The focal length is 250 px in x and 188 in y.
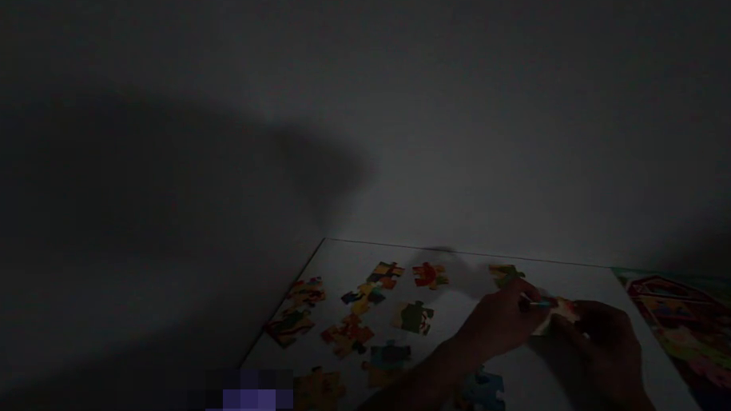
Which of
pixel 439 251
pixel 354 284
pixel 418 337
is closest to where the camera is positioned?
pixel 418 337

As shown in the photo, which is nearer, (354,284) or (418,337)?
(418,337)

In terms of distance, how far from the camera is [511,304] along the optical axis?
0.845 ft

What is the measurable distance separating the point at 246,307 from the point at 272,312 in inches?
1.70

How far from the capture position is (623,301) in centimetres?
34.2

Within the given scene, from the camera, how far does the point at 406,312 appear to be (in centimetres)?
37.3

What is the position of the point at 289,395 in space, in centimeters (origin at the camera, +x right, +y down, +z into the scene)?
(-9.3, 31.2, 30.2)

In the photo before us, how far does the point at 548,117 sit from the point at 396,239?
1.443 ft

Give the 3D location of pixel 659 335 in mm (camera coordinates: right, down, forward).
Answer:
(437, 258, 290)

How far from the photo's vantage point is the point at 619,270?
1.323ft

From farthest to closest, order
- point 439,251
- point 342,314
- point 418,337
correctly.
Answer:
point 439,251
point 342,314
point 418,337

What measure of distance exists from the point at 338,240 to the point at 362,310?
197 millimetres

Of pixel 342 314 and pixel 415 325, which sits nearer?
pixel 415 325

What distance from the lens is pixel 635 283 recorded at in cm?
37.3

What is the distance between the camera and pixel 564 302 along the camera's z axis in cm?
27.0

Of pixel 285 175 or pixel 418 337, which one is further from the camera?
pixel 285 175

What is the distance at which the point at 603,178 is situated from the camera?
0.436 m

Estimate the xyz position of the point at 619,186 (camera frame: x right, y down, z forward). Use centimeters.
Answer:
(50.6, -5.1, 42.9)

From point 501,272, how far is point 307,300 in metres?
0.349

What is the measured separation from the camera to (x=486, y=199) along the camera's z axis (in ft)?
1.525

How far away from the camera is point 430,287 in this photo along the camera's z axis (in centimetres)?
41.1

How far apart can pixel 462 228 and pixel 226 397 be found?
1.469 feet

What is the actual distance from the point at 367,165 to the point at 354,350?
406mm
